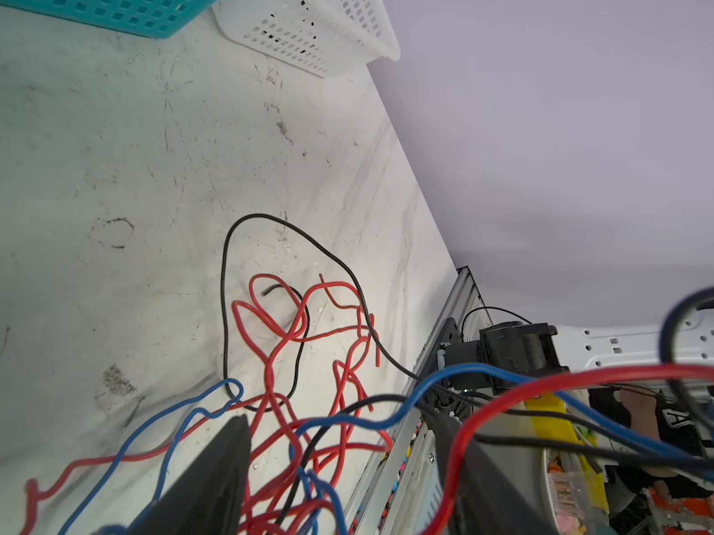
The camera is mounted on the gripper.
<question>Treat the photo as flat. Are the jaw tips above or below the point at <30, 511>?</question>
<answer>Above.</answer>
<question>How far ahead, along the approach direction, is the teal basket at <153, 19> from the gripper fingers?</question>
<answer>21.1 centimetres.</answer>
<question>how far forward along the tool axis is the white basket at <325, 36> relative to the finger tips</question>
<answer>34.9 centimetres.</answer>
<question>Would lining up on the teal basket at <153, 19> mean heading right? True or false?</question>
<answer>False.</answer>
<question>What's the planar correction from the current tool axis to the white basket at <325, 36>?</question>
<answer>Left: 1.8 centimetres and up: 15.0 centimetres.</answer>
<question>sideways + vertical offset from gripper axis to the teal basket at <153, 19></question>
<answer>Left: 13.7 centimetres and up: 13.8 centimetres.</answer>
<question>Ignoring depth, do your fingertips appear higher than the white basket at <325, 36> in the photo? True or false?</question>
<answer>False.</answer>
